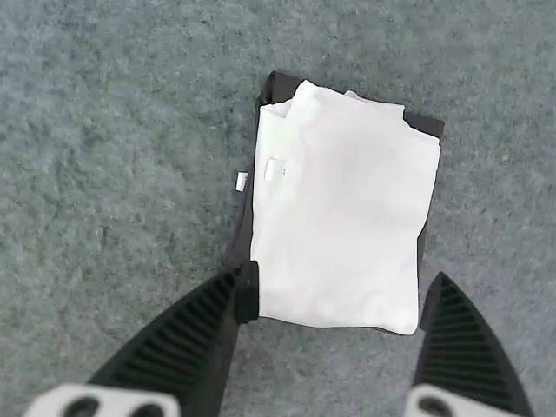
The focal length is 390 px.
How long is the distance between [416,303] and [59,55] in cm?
31.5

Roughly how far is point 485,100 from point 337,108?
0.568ft

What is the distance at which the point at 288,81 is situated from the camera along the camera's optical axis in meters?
0.296

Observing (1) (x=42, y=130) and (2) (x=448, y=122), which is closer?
(1) (x=42, y=130)

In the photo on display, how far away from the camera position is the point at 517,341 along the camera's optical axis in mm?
359

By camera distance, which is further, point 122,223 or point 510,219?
point 510,219

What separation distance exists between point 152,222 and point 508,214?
1.013 feet

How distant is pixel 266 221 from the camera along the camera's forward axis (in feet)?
0.857

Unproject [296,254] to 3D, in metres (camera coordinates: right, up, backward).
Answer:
(0.007, -0.031, -0.265)

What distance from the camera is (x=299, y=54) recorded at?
0.315 meters

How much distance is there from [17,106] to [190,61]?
123mm

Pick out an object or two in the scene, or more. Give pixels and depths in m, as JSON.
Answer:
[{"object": "folded white shirt", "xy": [343, 209], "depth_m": 0.272}, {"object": "folded dark shirt", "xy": [280, 87], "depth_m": 0.290}]

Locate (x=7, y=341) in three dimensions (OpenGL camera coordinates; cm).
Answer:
(-19.0, -9.1, -26.6)

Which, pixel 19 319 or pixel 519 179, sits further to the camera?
pixel 519 179

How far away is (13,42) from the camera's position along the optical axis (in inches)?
10.61

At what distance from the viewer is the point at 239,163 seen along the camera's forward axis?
30.3 centimetres

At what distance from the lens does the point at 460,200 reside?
0.347 metres

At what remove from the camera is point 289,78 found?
299 mm
